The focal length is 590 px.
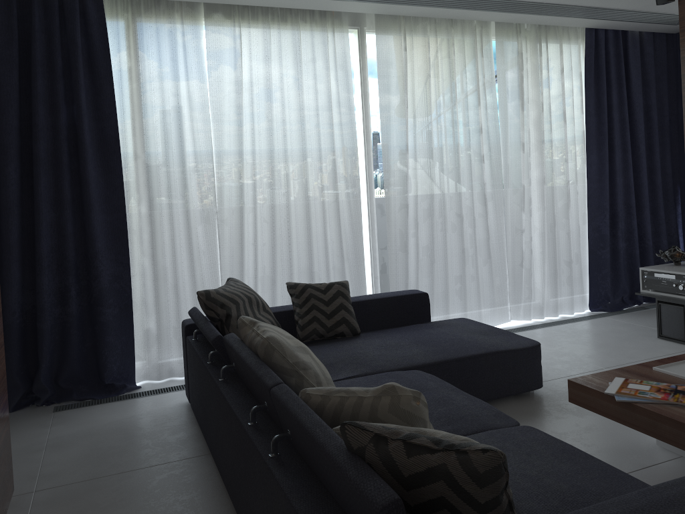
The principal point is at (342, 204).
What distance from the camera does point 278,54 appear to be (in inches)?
170

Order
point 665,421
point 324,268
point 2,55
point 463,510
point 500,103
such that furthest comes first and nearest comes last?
point 500,103 > point 324,268 > point 2,55 > point 665,421 > point 463,510

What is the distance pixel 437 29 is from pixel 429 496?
4.13m

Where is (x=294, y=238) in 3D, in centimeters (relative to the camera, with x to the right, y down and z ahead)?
(-36, 26, 439)

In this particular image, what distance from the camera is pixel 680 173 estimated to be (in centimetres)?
574

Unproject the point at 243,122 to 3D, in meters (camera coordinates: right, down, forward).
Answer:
(-0.71, -0.59, 4.26)

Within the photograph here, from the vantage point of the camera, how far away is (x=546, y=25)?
5200 mm

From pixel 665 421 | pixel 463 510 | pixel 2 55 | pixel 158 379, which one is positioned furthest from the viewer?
pixel 158 379

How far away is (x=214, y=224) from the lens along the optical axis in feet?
13.6

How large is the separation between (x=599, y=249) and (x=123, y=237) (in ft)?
13.3

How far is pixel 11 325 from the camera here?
3.57 m

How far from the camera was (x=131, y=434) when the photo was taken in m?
3.12

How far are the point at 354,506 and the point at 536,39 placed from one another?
463 cm

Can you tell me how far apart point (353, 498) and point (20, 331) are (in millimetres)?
3077

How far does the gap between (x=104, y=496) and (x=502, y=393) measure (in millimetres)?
2036

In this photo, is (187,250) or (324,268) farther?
(324,268)

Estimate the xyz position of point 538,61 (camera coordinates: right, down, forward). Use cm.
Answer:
(169, -123, 510)

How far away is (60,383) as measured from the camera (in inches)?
147

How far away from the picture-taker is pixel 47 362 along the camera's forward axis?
12.0 ft

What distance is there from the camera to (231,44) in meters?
4.21

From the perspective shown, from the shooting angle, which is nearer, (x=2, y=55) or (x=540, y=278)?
(x=2, y=55)

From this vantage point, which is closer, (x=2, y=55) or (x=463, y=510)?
(x=463, y=510)

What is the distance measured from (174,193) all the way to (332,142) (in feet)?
3.94
